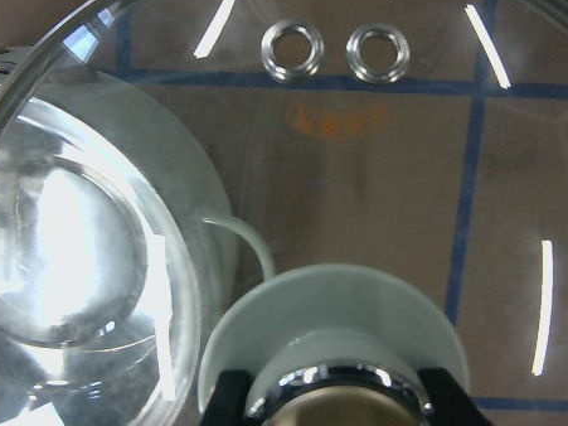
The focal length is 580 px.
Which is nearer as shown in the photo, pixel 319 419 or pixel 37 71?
pixel 319 419

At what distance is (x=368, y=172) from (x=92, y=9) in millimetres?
249

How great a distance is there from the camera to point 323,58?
9.43 inches

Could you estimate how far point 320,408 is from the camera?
0.126 m

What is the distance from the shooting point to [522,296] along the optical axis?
0.403 m

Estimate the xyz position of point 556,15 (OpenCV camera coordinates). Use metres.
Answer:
(0.077, -0.056, 0.161)

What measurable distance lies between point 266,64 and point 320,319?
123 millimetres

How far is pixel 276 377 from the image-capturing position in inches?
5.29

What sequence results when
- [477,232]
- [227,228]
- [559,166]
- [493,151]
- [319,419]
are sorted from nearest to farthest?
[319,419], [227,228], [559,166], [493,151], [477,232]

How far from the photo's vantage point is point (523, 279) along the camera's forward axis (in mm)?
396

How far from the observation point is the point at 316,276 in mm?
149

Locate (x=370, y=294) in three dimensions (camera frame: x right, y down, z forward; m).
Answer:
(0.022, 0.020, 0.147)

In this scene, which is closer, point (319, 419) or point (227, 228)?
point (319, 419)

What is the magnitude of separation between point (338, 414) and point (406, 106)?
0.301 m

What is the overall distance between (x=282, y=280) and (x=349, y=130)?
225mm

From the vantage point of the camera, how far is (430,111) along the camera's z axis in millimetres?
393

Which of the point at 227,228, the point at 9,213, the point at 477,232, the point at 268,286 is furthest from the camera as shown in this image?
the point at 477,232

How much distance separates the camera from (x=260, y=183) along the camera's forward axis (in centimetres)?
33.9

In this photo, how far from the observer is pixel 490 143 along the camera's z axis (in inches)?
14.47

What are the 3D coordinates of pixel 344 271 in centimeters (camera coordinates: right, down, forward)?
(1.5, 1.5, 14.8)

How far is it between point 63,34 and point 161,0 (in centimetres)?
3.0

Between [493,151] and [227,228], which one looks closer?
[227,228]

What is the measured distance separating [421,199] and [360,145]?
6.6cm
